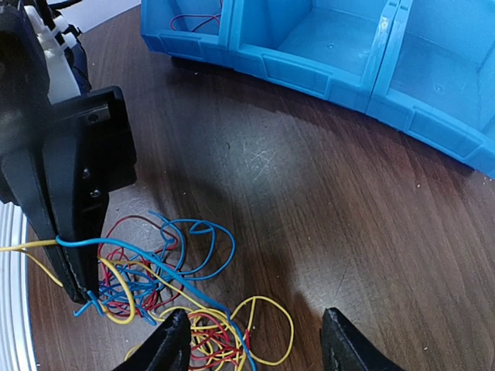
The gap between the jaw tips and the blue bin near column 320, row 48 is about 33.0 cm.
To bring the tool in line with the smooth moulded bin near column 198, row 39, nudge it left.
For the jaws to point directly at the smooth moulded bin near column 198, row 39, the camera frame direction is up.
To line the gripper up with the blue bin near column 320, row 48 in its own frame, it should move 8.9 cm right and 12.8 cm up.
